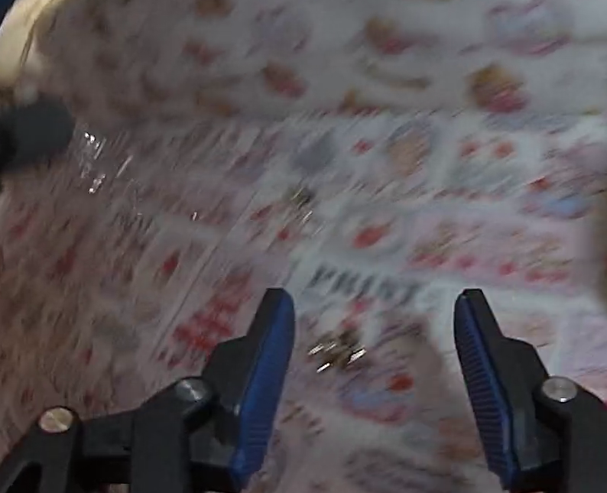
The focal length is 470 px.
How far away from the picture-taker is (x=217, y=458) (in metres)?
0.071

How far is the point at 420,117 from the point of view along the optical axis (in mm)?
232

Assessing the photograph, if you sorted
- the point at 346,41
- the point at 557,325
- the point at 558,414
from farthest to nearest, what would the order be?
the point at 346,41 → the point at 557,325 → the point at 558,414

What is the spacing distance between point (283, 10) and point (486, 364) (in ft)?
0.674

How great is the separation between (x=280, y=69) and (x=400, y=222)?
12.6 cm

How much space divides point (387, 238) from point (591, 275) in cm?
8.7

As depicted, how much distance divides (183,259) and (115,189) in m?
0.131

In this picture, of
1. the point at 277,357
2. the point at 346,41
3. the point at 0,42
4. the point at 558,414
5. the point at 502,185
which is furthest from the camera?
the point at 0,42

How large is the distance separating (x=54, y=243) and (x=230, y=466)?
0.345 metres

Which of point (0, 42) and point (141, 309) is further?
point (0, 42)

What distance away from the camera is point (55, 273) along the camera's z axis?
0.318m

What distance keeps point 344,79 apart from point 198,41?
0.101 metres

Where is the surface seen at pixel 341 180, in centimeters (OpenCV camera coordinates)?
(1.9, -3.3, 23.3)

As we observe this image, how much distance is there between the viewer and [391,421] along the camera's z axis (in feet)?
0.487

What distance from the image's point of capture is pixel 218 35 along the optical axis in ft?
0.852

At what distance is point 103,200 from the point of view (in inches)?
13.49

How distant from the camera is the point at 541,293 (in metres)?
0.149

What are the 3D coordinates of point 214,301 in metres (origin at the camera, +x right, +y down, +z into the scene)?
(-0.043, 0.027, 0.224)

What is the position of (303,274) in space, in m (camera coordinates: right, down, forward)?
(0.000, 0.012, 0.209)

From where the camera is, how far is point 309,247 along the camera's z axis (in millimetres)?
217

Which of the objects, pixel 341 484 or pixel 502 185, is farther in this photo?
pixel 502 185

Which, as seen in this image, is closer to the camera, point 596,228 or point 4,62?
point 596,228

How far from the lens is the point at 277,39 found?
244 millimetres
